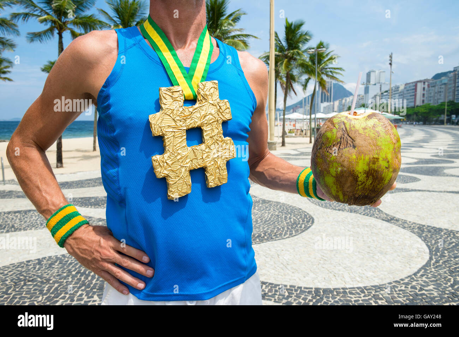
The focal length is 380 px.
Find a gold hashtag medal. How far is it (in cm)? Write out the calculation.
Pixel: (177, 137)
Edges: (187, 193), (198, 83)
Apparent size = √((198 − 187)² + (193 − 83)²) = 111 px
Real size ≈ 19.4 cm
Distance = focal length × real size / apparent size = 380 × 19.4 / 111 = 66.4 cm
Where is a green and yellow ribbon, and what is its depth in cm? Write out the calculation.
Pixel: (174, 59)
Edges: (144, 22), (204, 80)
Apparent size = √((204 − 144)² + (80 − 22)²) = 83 px
Real size ≈ 15.2 cm
Distance = focal length × real size / apparent size = 380 × 15.2 / 83 = 69.6 cm
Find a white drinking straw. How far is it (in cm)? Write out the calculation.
Pixel: (356, 93)
Edges: (351, 115), (361, 71)
Apparent size = √((361 − 351)² + (115 − 71)²) = 45 px
Real size ≈ 8.1 cm
Distance = focal length × real size / apparent size = 380 × 8.1 / 45 = 68.4 cm
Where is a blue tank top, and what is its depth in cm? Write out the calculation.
Pixel: (139, 197)
Edges: (136, 27), (203, 298)
Apparent size = √((203 − 136)² + (298 − 27)²) = 279 px
Real size ≈ 49.4 cm
Distance = focal length × real size / apparent size = 380 × 49.4 / 279 = 67.3 cm
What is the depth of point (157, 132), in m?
0.646
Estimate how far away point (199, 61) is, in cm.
71.3
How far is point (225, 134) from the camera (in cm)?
71.9
